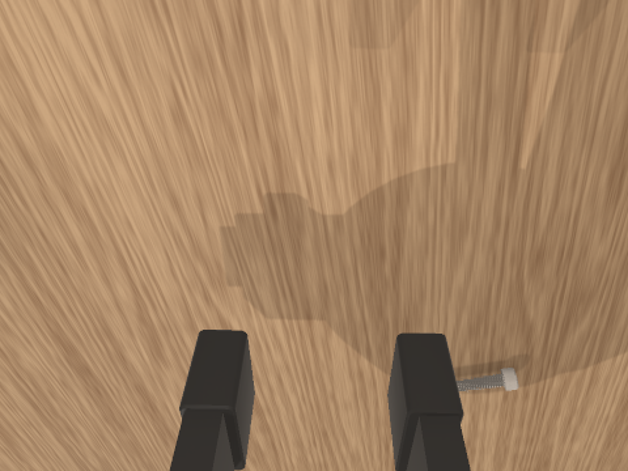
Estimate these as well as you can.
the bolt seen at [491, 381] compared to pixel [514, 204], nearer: pixel [514, 204]
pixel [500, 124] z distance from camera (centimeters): 15
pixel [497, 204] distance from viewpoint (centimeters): 17
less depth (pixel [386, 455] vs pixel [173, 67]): pixel [173, 67]
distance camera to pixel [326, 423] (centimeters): 25
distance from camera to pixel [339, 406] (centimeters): 24
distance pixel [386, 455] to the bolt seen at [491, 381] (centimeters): 8
